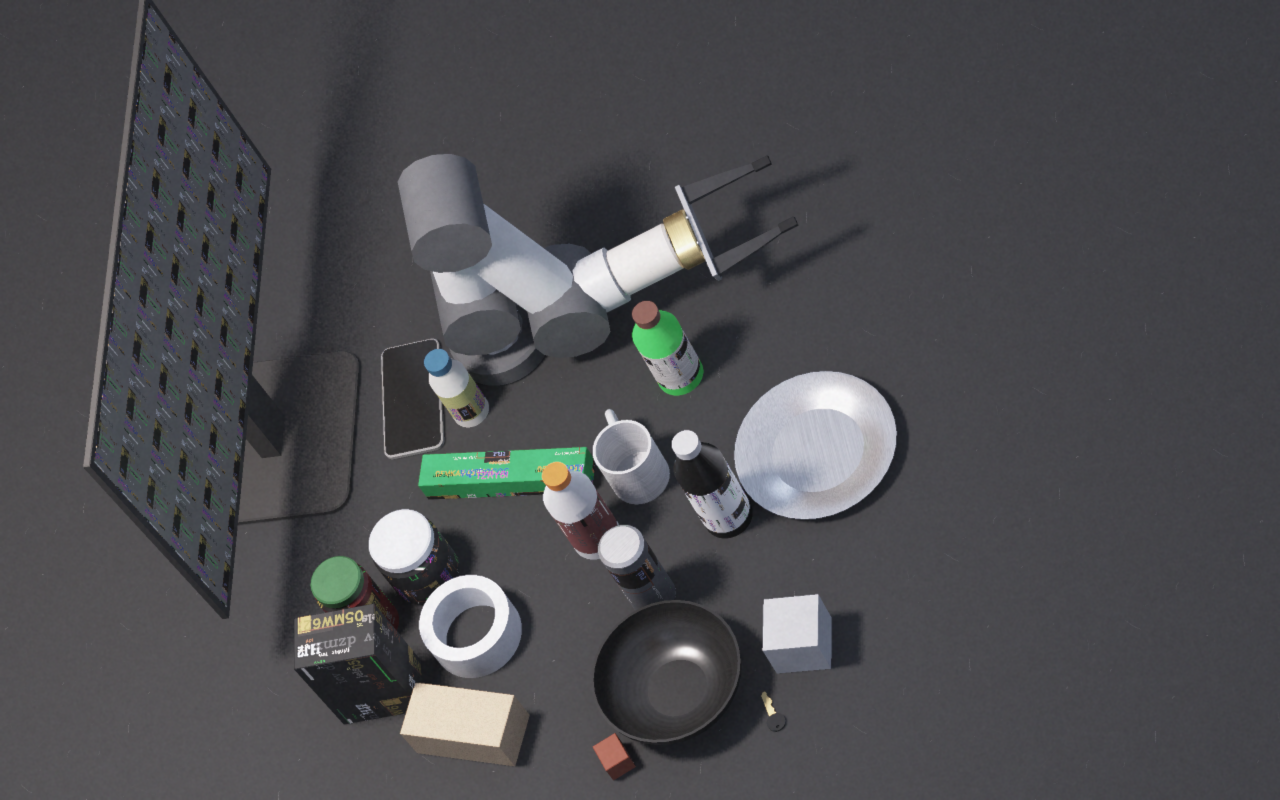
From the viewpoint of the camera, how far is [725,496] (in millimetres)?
3795

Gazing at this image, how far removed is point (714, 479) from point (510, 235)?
37.7 centimetres

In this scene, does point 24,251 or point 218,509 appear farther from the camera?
point 24,251

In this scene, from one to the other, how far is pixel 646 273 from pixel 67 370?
792 mm

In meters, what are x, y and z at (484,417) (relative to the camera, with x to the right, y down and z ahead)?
(-0.184, 0.021, 4.039)

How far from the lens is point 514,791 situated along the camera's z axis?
3.79 m

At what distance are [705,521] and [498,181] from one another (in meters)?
0.60

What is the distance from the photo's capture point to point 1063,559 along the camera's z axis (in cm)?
373.1

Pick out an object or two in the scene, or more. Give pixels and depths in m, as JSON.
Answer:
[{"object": "block", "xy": [797, 634], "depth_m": 3.711}, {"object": "key", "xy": [773, 716], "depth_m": 3.738}]

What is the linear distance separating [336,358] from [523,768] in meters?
0.62

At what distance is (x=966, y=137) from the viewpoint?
403.5 cm

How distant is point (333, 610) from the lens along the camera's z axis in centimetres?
384.3

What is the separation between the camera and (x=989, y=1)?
4.12 m

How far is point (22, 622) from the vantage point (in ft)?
13.43

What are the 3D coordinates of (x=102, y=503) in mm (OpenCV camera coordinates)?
(-653, 126, 4143)

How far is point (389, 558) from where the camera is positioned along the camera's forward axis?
3871 mm

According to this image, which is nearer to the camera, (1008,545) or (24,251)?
(1008,545)

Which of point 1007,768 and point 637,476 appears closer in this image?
point 1007,768
